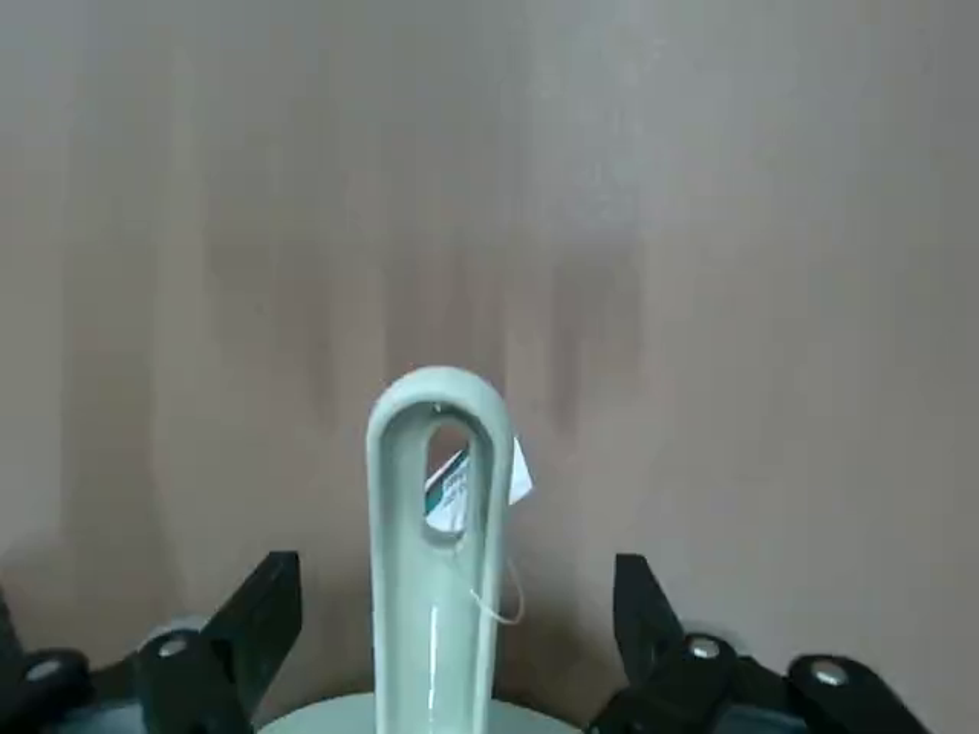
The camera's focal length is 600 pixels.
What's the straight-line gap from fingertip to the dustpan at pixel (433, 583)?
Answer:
0.8 centimeters
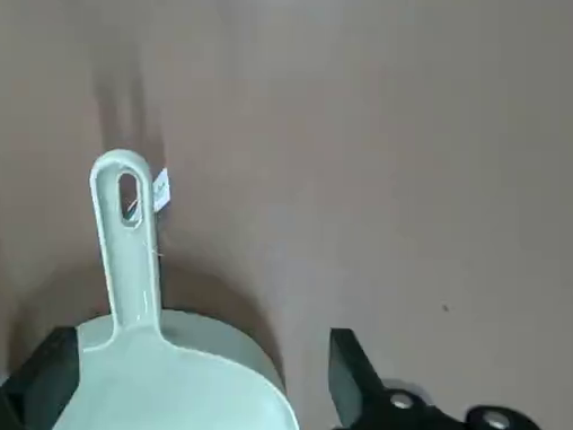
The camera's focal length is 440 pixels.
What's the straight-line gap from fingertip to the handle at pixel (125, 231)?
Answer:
11.1 centimeters
